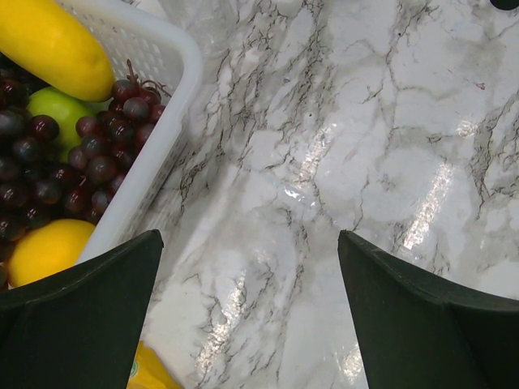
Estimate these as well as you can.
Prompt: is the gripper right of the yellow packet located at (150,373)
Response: yes

